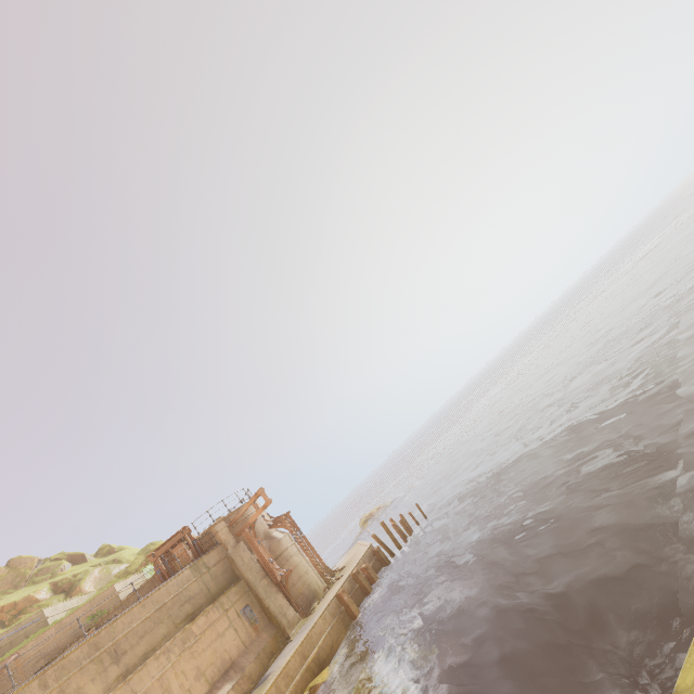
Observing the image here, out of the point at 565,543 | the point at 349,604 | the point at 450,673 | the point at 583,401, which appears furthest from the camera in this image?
the point at 583,401

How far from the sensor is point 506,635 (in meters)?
9.45

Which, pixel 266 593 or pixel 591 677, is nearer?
pixel 591 677

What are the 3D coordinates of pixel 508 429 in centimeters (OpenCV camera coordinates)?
(1492, 769, 3216)

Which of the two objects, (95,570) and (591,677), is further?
(95,570)

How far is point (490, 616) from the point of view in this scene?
10.9 meters

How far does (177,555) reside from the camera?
61.6 ft

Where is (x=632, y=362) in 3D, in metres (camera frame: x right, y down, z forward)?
(16.91, 0.93, 20.53)

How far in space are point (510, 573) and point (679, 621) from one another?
21.0 feet

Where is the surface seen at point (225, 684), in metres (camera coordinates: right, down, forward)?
(-5.17, 14.32, 14.71)

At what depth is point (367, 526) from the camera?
45.2m

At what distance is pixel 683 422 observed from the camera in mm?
11539

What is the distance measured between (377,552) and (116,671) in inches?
530

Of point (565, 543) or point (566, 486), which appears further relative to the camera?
point (566, 486)

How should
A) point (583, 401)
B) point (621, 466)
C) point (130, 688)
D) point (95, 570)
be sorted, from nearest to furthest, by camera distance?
point (621, 466), point (130, 688), point (583, 401), point (95, 570)

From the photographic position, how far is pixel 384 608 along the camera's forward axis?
736 inches

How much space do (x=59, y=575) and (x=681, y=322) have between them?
1872 inches

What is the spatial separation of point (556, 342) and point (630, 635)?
6330 centimetres

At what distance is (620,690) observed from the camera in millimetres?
6238

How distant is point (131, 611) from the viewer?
588 inches

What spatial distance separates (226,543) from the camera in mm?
19375

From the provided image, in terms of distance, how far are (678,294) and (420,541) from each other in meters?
25.5

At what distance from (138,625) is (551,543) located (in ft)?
55.0
